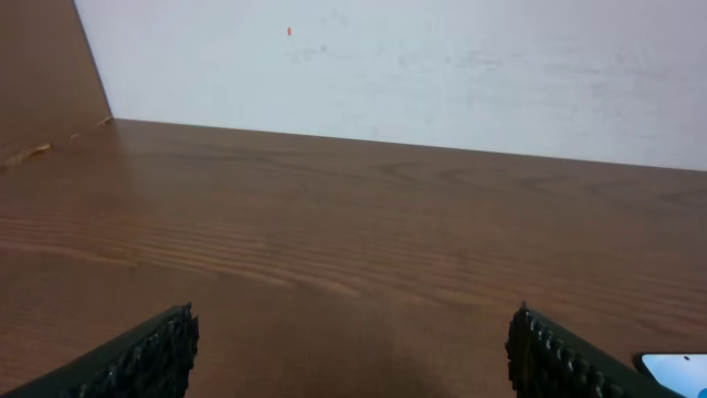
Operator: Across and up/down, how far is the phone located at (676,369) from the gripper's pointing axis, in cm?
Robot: 23.4 cm right; 15.3 cm down
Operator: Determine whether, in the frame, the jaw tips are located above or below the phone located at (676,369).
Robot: above
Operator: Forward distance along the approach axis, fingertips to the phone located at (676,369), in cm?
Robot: 10.8 cm
